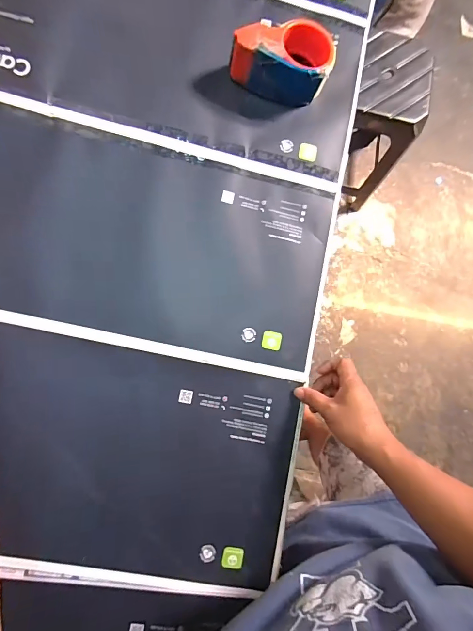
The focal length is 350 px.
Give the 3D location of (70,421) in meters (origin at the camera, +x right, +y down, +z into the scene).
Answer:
(-0.213, 0.136, 0.446)

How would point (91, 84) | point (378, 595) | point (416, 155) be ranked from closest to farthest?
point (378, 595) → point (91, 84) → point (416, 155)

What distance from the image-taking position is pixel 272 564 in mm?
447

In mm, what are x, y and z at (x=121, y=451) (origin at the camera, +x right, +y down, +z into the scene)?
(-150, 178, 452)

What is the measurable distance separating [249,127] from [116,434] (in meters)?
0.471

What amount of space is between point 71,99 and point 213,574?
662 mm

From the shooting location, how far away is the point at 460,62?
5.165 ft

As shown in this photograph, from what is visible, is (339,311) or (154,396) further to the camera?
(339,311)

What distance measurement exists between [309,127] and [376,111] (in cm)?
57.6

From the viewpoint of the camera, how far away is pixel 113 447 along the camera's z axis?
1.478 feet

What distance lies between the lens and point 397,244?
4.536 ft

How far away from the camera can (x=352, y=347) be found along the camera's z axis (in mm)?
1314

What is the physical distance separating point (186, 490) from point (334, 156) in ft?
1.701

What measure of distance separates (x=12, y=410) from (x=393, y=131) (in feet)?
3.682

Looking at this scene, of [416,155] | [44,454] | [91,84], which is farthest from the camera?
[416,155]

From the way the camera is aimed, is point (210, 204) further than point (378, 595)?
Yes

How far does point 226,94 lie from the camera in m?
0.522

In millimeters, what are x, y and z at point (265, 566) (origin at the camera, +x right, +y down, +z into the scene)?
(38, 322, 445)

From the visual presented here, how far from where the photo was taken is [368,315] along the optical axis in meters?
1.339

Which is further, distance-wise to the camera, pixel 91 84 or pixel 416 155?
pixel 416 155

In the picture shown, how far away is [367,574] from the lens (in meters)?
0.306

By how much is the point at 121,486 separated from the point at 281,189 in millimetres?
461

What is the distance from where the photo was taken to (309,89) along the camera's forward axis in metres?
0.499
